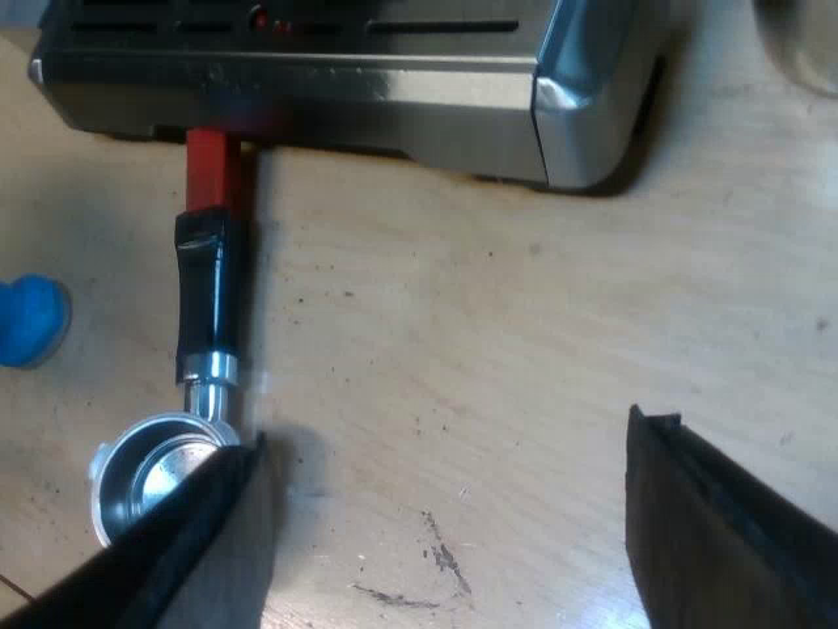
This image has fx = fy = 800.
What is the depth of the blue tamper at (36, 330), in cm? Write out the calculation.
Physical size ≈ 4.8 cm
Opposite edges: (36, 274), (36, 364)
Size in pixels = 364 - 274 = 90 px
Distance from the camera = focal length × physical size / size in pixels = 800 × 4.8 / 90 = 42.7 cm
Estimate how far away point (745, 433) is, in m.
0.26
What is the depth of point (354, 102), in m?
0.32
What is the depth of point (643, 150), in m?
0.31
